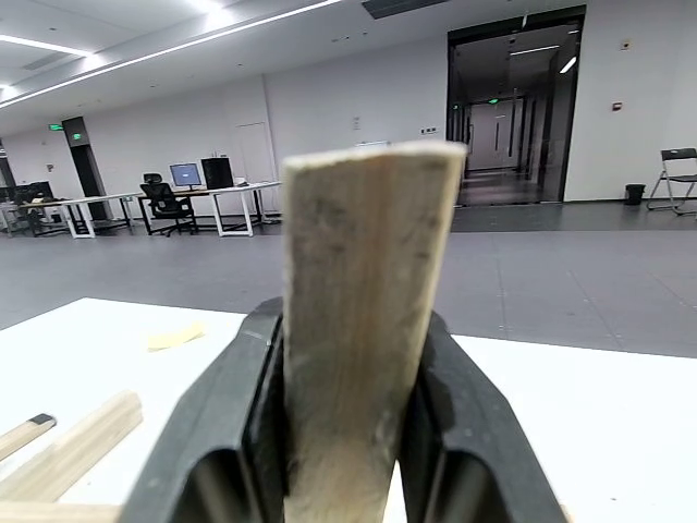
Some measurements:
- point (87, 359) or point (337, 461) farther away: point (87, 359)
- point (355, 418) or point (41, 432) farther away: point (41, 432)
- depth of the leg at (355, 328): 59 millimetres
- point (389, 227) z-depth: 55 millimetres
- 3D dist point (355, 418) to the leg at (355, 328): 19 millimetres
